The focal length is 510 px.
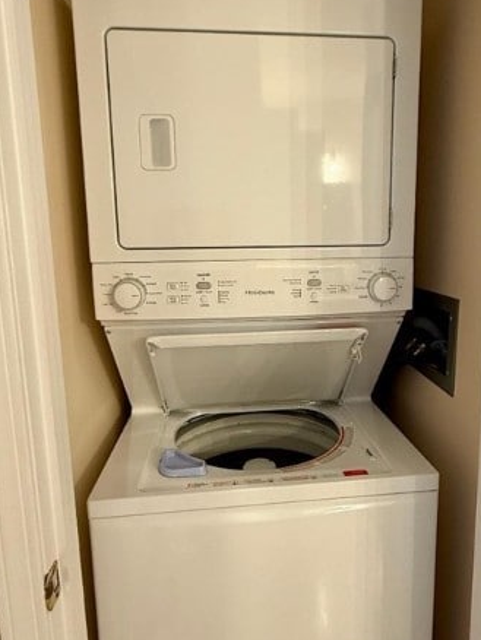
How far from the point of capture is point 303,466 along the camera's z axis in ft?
4.09

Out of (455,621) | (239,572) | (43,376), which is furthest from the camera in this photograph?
(455,621)

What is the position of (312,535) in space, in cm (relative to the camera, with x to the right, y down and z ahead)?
(16, 48, 116)

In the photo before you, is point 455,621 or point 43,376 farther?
point 455,621

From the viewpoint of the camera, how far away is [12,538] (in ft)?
2.77

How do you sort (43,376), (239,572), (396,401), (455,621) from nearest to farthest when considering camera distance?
(43,376)
(239,572)
(455,621)
(396,401)

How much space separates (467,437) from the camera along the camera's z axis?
1.26 m

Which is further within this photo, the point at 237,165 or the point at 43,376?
the point at 237,165

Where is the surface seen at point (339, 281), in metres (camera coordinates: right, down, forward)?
(0.26, -0.10, 1.33)

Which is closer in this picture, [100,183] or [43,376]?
[43,376]

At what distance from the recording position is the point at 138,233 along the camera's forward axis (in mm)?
1287

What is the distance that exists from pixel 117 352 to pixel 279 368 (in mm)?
463

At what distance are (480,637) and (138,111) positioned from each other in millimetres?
1368

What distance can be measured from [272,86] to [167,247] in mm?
470

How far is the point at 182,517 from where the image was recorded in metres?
1.14

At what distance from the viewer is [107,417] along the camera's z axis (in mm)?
1530

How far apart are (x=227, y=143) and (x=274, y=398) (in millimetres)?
788

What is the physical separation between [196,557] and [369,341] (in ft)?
2.40

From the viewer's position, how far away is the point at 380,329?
1.43 meters

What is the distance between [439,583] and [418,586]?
0.35m

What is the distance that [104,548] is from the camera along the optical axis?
1140 millimetres

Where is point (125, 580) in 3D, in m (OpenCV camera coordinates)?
(-0.25, 0.57, 1.15)

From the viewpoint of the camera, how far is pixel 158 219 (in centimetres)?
128
